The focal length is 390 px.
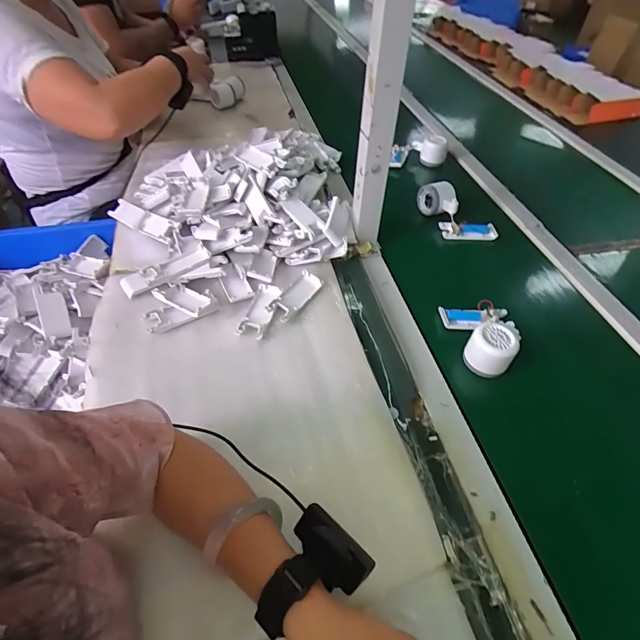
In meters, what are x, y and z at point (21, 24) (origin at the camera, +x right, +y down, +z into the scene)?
(-0.486, -0.480, 0.637)

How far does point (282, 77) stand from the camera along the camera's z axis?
133.8cm

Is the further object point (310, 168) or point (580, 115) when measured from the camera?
point (580, 115)

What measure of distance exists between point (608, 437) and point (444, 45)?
1.65 meters

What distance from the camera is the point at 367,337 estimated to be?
22.22 inches

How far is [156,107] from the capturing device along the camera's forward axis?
71.1 centimetres

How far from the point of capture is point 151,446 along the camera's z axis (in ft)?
1.14

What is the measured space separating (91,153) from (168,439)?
2.591ft

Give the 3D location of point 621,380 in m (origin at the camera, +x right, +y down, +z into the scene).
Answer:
(0.535, 0.107, 0.695)

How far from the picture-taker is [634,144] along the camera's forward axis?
52.08 inches

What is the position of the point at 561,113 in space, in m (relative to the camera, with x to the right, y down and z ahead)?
(0.725, -0.619, 1.178)

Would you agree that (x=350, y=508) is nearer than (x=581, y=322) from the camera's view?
Yes

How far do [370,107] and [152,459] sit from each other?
504mm

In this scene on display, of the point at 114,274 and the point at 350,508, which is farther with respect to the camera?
the point at 114,274

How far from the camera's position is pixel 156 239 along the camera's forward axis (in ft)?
2.13

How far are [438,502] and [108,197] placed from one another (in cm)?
94.1

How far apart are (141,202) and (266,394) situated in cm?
45.9

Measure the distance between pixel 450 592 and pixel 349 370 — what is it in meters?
0.25

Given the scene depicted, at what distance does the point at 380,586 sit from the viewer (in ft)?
1.20

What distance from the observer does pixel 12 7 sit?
62.8 centimetres

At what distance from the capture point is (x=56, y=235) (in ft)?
2.61

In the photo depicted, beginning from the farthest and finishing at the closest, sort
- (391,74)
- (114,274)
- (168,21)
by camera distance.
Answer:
(168,21) > (114,274) > (391,74)

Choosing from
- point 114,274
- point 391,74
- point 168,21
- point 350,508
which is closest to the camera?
point 350,508
